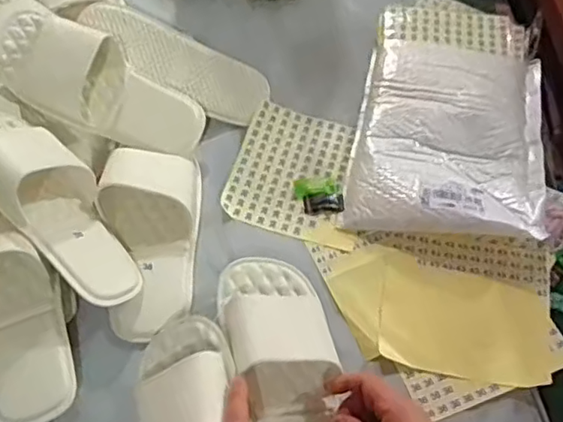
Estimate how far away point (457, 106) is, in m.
0.682
